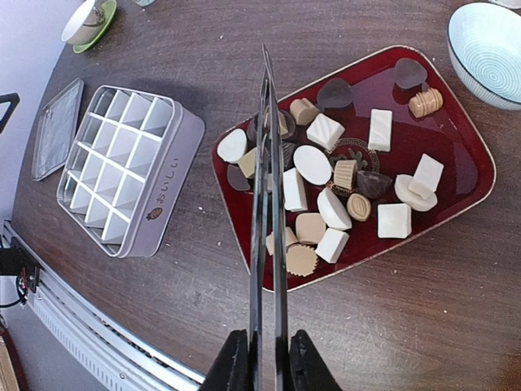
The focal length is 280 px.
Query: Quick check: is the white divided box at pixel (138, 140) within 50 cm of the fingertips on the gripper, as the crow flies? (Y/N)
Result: Y
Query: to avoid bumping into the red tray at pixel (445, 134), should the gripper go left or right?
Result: left
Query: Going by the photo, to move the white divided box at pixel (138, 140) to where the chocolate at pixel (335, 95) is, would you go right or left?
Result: right
